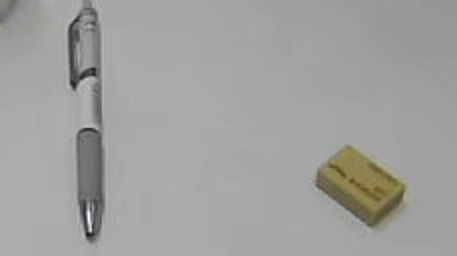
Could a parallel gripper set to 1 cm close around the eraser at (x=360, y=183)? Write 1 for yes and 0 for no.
0
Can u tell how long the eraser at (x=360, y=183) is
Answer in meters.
Maybe 0.035 m.
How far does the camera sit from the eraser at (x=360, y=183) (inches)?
That's 16.6 in.
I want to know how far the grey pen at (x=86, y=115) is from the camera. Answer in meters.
The grey pen at (x=86, y=115) sits about 0.459 m away.
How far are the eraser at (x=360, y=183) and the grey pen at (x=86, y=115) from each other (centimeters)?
roughly 12.7 cm
